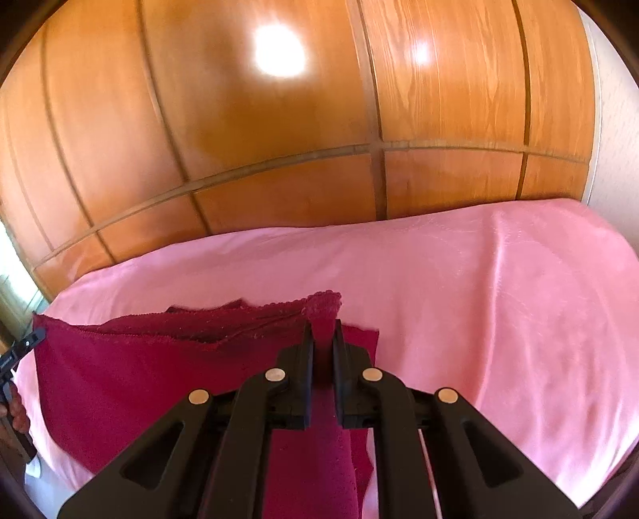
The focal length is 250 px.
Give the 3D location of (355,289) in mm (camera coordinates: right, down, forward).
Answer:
(53, 31, 346)

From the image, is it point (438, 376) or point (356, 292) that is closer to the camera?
point (438, 376)

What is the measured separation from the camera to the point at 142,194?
1.482 feet

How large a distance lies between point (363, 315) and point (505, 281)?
22.3 cm

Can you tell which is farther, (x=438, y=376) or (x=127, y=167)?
(x=127, y=167)

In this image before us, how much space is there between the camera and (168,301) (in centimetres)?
40.0

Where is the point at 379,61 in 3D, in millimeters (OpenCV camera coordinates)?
(102, -338, 290)

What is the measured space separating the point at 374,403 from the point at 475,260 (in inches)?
13.96

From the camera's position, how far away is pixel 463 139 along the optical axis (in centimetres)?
37.2

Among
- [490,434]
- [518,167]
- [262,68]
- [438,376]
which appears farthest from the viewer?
[518,167]

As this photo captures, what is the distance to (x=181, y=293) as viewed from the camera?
0.408 meters

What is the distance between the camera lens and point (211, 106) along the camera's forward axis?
1.129 ft

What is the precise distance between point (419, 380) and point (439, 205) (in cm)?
39.0

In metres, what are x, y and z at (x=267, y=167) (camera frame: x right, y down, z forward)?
(-0.094, -0.190, 0.434)

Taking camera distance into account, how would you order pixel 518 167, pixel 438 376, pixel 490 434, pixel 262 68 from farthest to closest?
pixel 518 167 → pixel 262 68 → pixel 438 376 → pixel 490 434

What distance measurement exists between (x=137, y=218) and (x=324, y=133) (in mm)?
490

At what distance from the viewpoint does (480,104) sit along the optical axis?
1.026 feet

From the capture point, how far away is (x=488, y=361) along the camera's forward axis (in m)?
0.220

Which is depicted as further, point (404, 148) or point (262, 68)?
point (404, 148)

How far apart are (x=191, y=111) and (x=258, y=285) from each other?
34.7 centimetres

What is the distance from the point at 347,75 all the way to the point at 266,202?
11.58 inches

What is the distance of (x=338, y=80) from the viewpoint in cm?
32.1

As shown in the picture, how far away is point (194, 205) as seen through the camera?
483 millimetres
